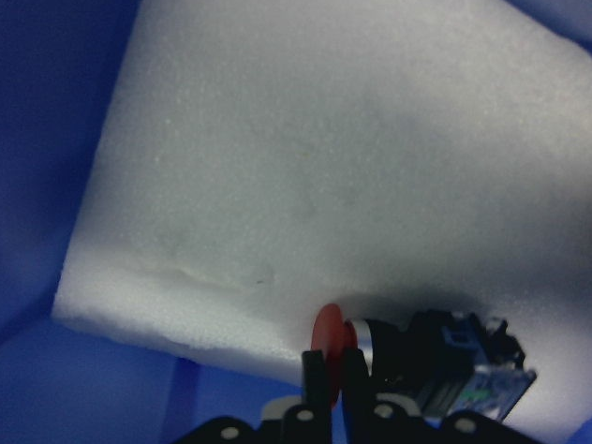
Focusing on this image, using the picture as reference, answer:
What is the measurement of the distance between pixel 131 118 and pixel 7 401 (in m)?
0.114

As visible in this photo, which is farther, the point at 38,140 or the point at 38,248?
the point at 38,248

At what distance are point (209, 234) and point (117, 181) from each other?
4.0 cm

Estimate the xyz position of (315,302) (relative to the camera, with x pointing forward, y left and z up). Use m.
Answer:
(0.194, -0.009, -0.036)

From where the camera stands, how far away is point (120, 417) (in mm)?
171

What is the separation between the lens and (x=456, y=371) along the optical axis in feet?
0.553

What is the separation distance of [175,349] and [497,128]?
16.7 centimetres

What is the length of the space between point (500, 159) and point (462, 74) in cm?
3.9

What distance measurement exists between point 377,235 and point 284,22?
90 millimetres

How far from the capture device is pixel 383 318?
0.656 ft

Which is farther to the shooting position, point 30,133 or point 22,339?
point 22,339

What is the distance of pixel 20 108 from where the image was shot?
13.1 centimetres

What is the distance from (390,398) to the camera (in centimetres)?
12.4

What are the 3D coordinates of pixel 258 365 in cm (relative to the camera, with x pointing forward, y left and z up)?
(20.6, 1.8, -6.8)

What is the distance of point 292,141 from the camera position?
164 mm

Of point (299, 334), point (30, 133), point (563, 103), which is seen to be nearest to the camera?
point (30, 133)

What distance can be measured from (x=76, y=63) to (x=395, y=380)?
16.0 cm

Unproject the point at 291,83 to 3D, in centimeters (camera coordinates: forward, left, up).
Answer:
(15.5, 0.2, 5.0)

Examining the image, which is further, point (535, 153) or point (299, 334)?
point (299, 334)

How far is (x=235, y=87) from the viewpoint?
155 millimetres

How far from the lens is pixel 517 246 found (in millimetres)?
190

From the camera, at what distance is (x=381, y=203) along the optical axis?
0.176 metres

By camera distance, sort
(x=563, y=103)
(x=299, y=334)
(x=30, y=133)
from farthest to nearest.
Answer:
1. (x=299, y=334)
2. (x=563, y=103)
3. (x=30, y=133)
